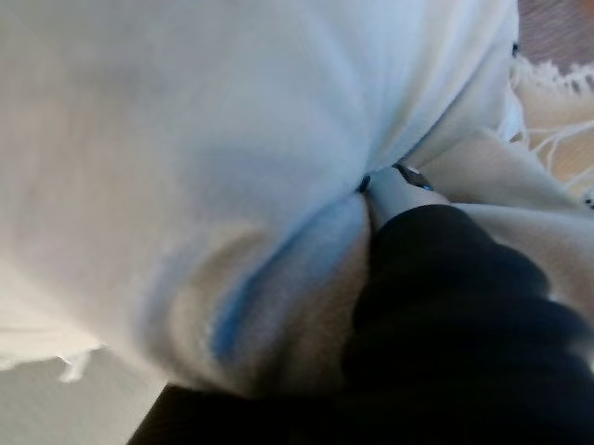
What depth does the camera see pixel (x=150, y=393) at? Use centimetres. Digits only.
49.8

